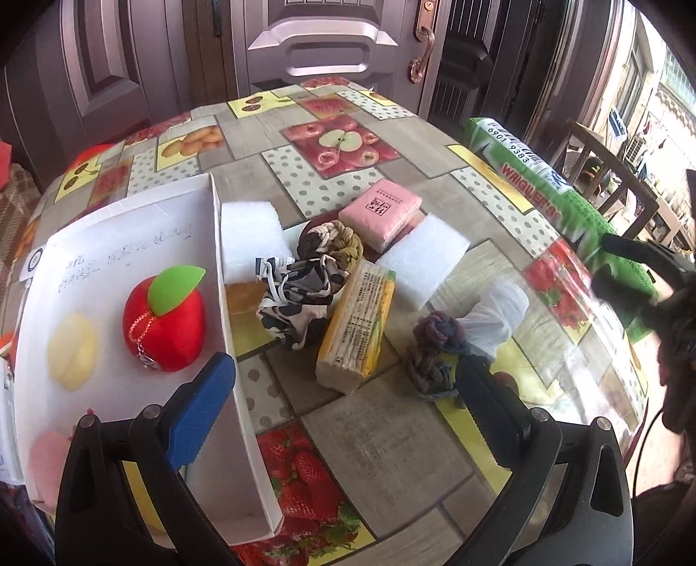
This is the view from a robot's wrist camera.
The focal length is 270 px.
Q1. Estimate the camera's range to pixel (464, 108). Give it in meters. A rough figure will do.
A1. about 1.38 meters

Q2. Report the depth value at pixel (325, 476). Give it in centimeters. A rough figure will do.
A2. about 14 centimeters

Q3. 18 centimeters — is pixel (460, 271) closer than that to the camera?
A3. no

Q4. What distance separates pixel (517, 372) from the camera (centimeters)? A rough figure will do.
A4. about 19 centimeters

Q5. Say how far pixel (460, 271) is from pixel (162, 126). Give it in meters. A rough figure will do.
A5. about 0.60 meters

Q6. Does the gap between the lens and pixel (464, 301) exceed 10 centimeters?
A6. yes

